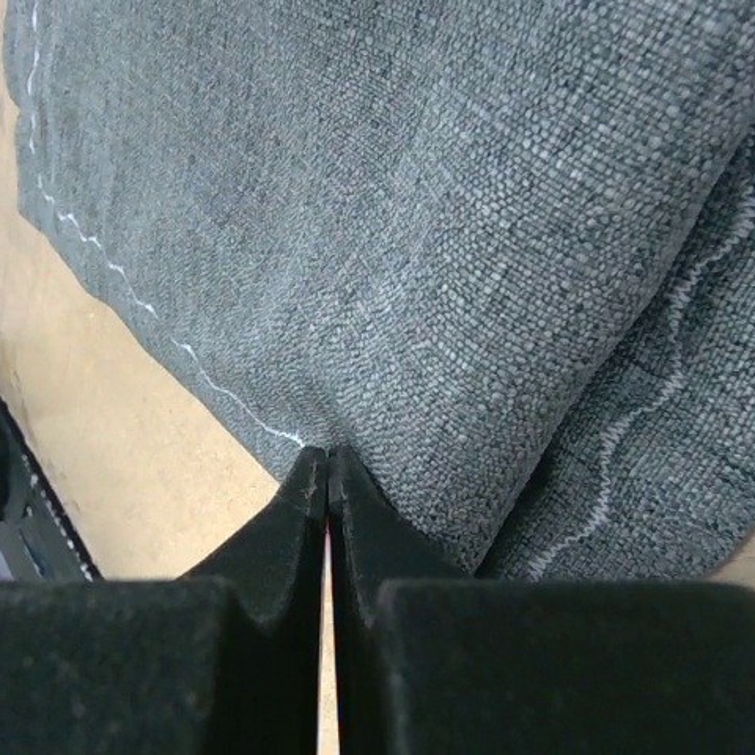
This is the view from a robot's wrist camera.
[INFO] fingertips to the cloth near (510, 243) (millimetres): 71
